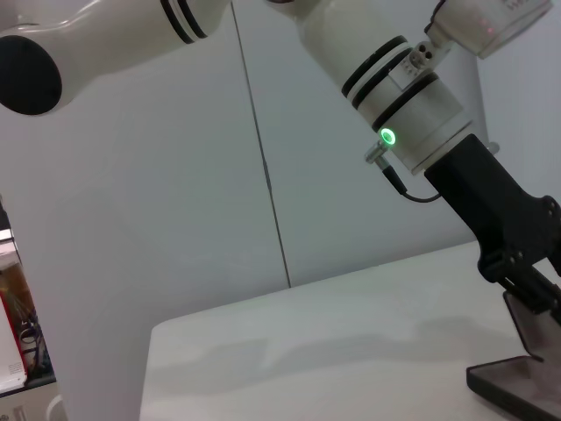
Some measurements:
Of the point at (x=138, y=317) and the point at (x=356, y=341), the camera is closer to the point at (x=356, y=341).
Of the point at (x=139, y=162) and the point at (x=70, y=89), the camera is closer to the point at (x=70, y=89).
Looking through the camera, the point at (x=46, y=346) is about 33 in away.
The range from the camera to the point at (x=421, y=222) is 35 in.
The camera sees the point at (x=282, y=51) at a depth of 32 in.
